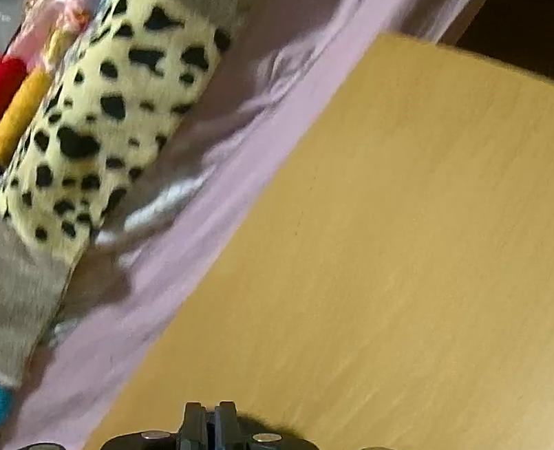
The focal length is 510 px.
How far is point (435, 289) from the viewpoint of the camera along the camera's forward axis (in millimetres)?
260

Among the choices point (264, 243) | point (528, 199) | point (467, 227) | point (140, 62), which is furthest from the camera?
point (140, 62)

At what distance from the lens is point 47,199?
493 millimetres

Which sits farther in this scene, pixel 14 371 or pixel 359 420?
pixel 14 371

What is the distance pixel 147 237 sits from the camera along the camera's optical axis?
0.54m

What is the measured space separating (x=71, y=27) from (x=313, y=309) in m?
1.16

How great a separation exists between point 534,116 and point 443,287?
0.11 meters

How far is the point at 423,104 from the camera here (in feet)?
1.10

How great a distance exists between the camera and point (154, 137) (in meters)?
0.50

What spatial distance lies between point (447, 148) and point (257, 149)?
0.823 ft

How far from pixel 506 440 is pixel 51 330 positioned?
1.645ft

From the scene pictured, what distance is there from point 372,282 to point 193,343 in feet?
0.66

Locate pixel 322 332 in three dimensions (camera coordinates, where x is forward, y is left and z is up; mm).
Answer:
(313, -29, -66)

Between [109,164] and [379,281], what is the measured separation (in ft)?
1.06

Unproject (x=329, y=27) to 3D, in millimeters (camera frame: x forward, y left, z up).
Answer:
(512, -60, 208)

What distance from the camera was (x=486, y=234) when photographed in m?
0.25

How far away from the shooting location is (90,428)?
564mm

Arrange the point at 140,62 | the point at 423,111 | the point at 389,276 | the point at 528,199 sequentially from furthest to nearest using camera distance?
1. the point at 140,62
2. the point at 423,111
3. the point at 389,276
4. the point at 528,199

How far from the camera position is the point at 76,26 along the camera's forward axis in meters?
1.18

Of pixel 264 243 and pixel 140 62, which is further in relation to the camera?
pixel 140 62

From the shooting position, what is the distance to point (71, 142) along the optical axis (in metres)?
0.48

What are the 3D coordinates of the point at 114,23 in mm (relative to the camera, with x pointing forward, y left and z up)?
(471, 155, 208)

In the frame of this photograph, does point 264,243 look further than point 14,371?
No
